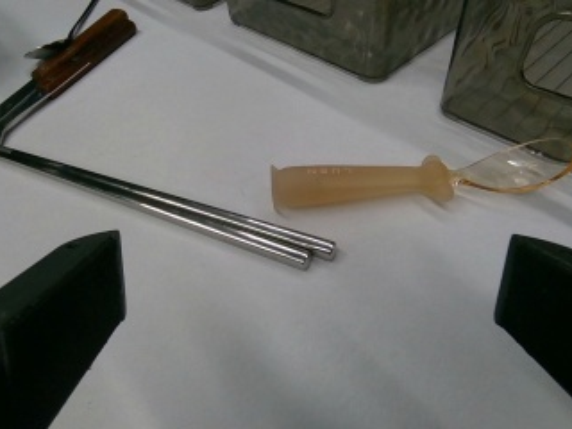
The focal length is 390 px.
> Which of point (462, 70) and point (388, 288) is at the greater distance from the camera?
Point (462, 70) is more distant.
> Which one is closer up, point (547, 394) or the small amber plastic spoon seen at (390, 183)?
Point (547, 394) is in front.
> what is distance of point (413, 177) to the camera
The depth is 17.7cm.
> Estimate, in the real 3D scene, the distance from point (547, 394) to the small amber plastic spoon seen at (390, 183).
That's roughly 9.4cm.
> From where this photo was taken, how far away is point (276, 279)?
Point (276, 279) sits about 15.9cm away.
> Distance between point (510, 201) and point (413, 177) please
I'd say 4.2cm.
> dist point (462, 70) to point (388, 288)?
11.5cm or so.
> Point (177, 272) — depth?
About 16.5cm from the camera.
